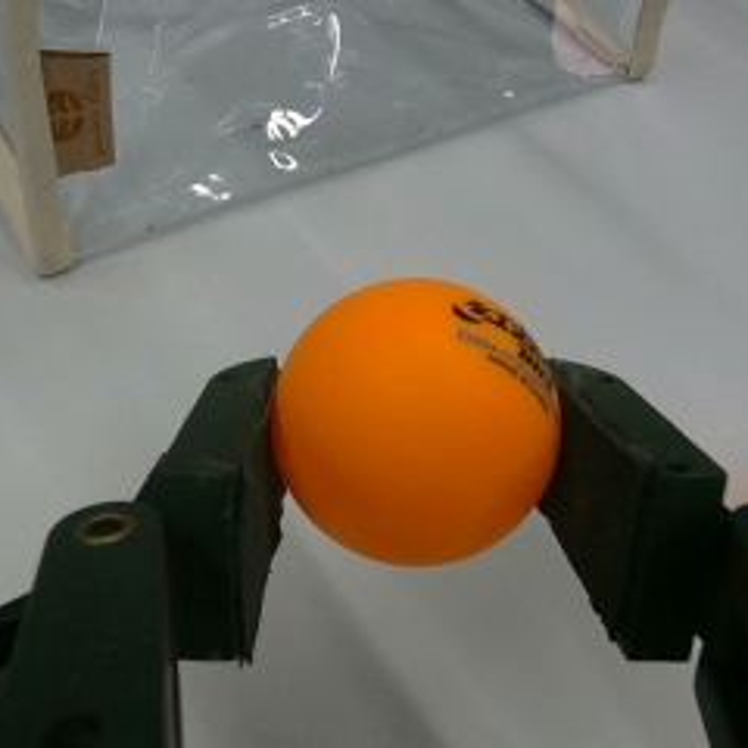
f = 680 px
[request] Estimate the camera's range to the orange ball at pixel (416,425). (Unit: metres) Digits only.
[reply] 0.066
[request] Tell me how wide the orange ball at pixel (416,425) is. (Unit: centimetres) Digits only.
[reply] 3.2
